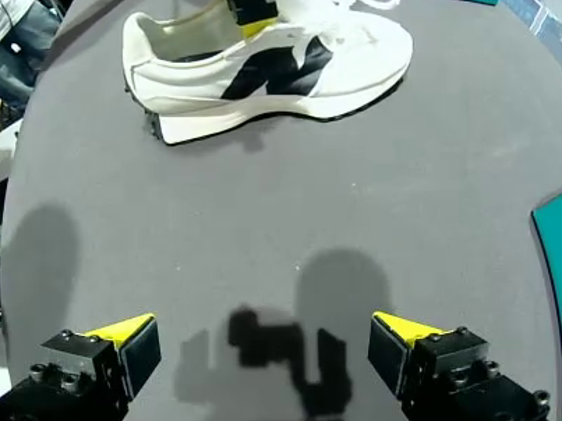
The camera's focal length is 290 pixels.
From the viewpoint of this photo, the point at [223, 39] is 25cm away.
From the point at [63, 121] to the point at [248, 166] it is 27cm.
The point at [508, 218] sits 24cm from the camera.
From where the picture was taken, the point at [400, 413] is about 18cm away.
